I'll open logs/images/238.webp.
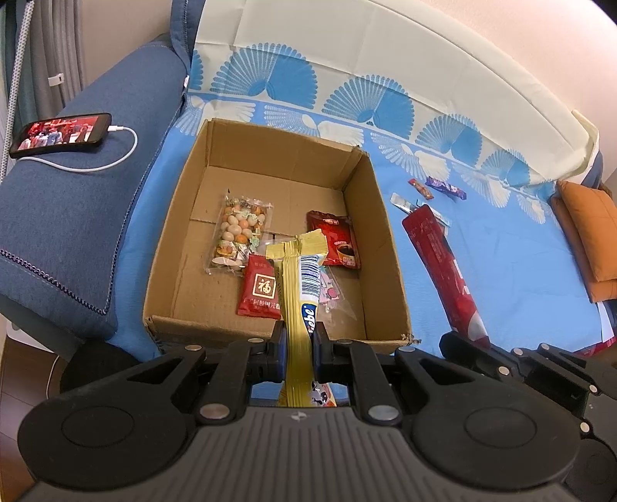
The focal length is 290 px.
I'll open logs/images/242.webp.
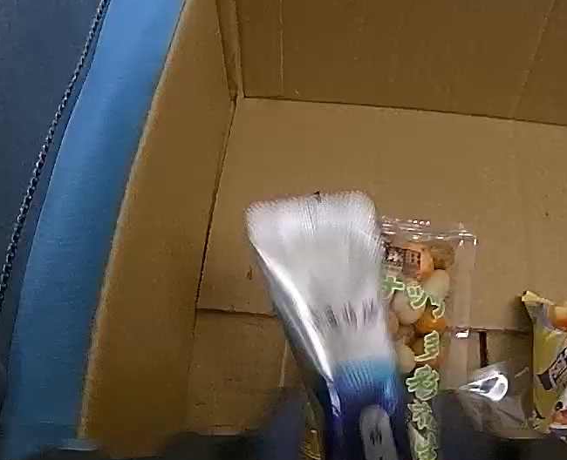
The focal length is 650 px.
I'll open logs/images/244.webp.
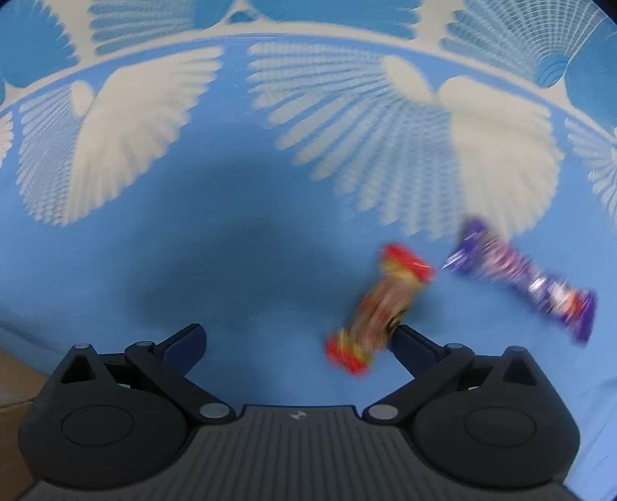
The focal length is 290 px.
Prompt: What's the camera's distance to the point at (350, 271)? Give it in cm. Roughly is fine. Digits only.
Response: 15

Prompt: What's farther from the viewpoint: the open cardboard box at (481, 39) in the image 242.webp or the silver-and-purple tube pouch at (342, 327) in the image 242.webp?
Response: open cardboard box

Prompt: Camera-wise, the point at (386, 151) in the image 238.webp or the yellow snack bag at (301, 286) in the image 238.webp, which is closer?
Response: yellow snack bag at (301, 286) in the image 238.webp

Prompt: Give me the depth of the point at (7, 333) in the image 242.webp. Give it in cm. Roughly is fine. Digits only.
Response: 31

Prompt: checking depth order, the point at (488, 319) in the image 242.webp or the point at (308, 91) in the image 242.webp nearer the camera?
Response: point at (488, 319) in the image 242.webp

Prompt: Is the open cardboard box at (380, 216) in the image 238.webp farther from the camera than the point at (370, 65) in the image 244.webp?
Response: Yes

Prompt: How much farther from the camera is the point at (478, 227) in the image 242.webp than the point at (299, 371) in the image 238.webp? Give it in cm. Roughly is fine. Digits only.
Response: 19

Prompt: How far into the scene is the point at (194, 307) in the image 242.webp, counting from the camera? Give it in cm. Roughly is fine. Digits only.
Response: 29

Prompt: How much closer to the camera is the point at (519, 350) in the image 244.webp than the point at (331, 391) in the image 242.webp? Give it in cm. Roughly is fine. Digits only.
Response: 7

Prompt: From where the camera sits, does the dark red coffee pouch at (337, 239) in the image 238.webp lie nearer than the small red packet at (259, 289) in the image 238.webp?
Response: No

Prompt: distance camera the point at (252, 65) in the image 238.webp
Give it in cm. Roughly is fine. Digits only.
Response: 58

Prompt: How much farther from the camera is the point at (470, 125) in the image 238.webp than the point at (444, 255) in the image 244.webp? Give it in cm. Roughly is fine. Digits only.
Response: 58

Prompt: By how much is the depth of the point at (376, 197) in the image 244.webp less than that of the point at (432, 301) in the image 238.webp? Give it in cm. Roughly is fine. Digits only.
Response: 33

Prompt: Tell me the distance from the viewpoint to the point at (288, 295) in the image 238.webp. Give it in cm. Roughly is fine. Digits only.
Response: 14

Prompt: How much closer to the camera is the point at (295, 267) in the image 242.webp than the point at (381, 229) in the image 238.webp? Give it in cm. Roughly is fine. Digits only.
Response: 23

